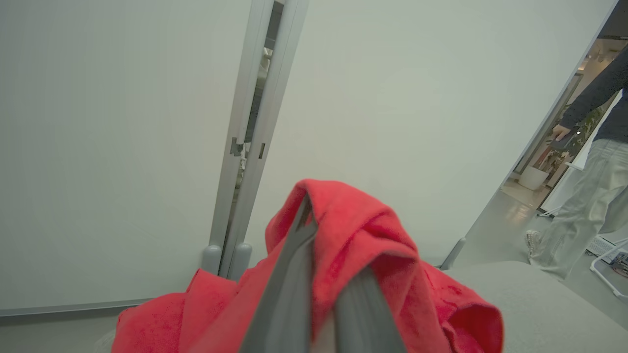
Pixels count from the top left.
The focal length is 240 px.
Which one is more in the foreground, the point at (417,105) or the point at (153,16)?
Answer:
Should be the point at (153,16).
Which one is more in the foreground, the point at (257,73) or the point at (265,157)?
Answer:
Should be the point at (257,73).
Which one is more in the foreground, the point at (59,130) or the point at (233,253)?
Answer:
Should be the point at (59,130).
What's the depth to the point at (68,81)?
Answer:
Close to 12.4 in.
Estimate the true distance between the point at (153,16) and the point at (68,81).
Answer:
I'd say 5.9 in.
